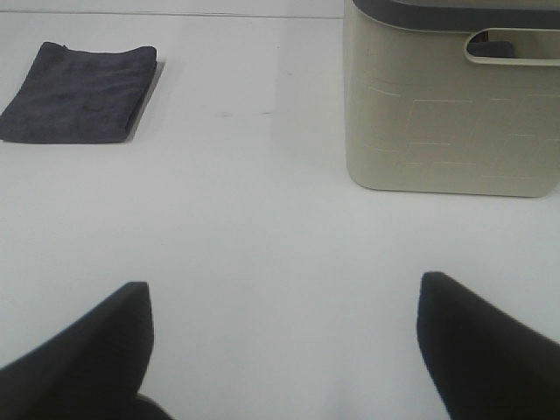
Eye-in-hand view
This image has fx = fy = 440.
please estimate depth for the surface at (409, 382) approximately 34.2 centimetres
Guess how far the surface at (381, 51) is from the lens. approximately 33.6 centimetres
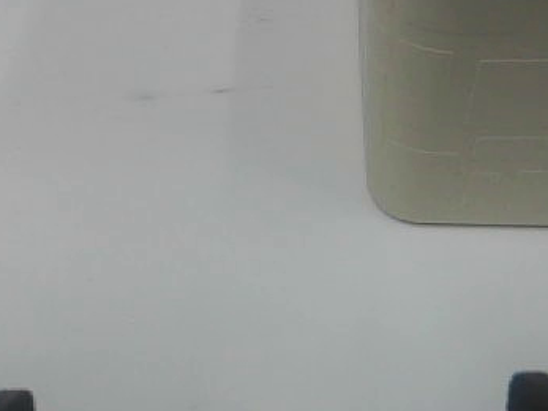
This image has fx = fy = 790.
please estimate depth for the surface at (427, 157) approximately 42.0 centimetres
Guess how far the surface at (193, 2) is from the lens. approximately 61.2 centimetres
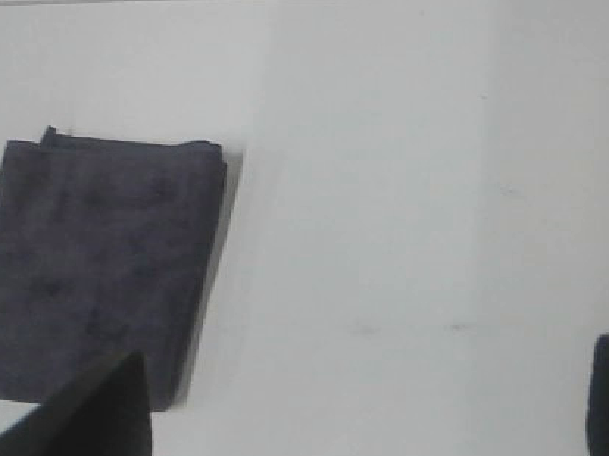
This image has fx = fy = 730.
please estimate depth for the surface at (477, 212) approximately 42.8 centimetres
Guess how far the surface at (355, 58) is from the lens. approximately 48.8 centimetres
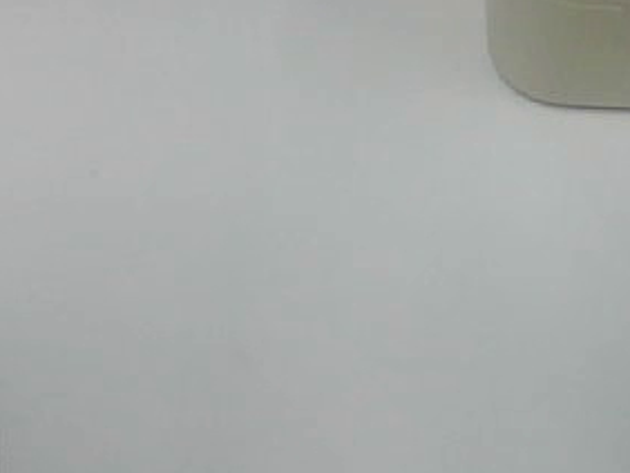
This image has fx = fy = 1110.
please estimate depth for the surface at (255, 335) approximately 40.4 centimetres
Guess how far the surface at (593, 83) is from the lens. approximately 44.2 centimetres
